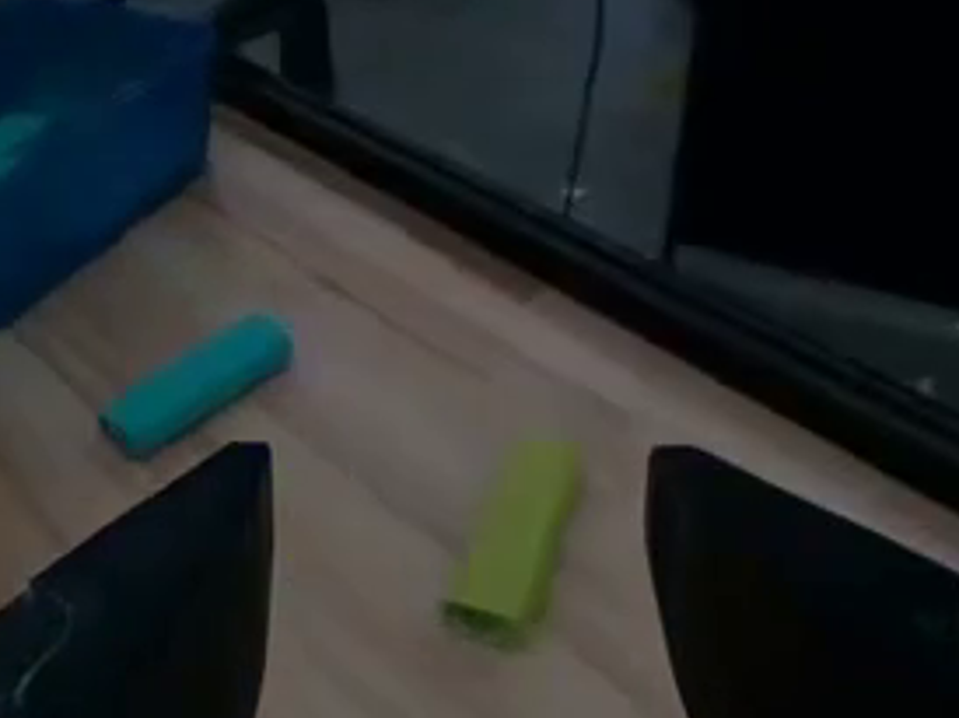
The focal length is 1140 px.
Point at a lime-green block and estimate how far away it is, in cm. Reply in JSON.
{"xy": [502, 590], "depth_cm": 33.2}
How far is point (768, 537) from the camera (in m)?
0.083
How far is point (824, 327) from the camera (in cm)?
176.4
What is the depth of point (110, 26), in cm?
56.6
